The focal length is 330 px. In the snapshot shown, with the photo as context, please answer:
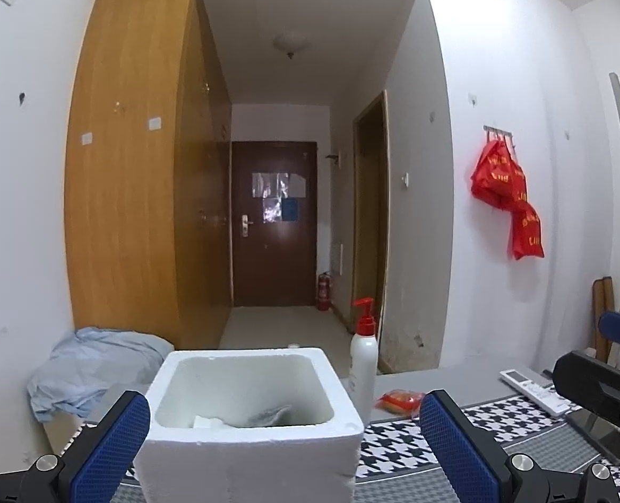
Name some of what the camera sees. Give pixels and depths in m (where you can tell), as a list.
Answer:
- wooden wardrobe (138, 167): 1.313 m
- foam box (249, 464): 0.193 m
- crumpled grey cloth (267, 413)

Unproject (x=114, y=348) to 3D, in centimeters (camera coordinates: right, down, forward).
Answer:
(-85.3, 40.3, 119.6)

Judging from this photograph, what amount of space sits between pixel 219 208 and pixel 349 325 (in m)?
1.687

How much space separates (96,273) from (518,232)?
2.099 metres

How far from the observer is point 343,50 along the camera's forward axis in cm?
242.9

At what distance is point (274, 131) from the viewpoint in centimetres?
387.3

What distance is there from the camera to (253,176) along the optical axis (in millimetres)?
3874

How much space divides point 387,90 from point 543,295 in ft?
5.605

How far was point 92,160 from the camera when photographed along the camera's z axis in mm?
1268

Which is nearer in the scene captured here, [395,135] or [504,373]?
[504,373]

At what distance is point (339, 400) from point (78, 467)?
23.0cm

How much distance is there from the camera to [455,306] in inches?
58.12

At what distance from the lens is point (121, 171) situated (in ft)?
4.267

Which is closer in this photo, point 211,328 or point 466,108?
point 466,108

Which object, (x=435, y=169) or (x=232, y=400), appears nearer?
(x=232, y=400)

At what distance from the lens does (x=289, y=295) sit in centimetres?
404.9

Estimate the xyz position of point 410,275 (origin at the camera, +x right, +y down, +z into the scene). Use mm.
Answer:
(603, 135, 1903)

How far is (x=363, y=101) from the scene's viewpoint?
2.658 metres
